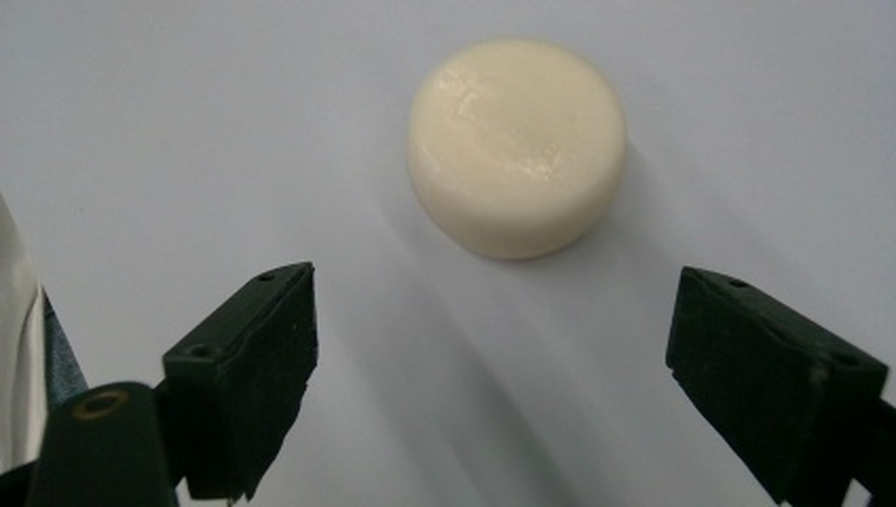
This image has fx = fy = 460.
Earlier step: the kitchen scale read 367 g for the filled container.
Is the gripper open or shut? The gripper is open.
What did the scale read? 367 g
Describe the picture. Two dark gripper jaws are spread apart over a pale surface, with a smooth, round cream-coloured object lying just beyond them.
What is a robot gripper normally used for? Grasping and moving objects
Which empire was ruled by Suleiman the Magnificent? The Ottoman Empire
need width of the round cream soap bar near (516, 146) approx. 0.062 m
